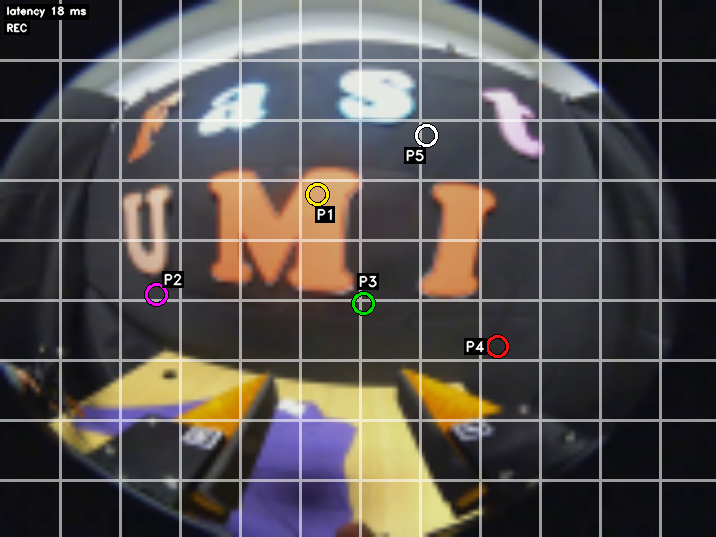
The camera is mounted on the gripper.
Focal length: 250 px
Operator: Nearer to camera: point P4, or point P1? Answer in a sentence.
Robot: That's point P1.
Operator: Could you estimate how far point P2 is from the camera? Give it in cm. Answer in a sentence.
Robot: It's roughly 54.0 cm from the lens.
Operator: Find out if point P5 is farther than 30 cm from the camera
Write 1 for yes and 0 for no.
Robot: 1
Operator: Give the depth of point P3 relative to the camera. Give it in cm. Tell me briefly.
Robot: Approximately 54.2 cm.
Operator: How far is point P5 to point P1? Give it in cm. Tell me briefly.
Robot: Close to 30.0 cm.
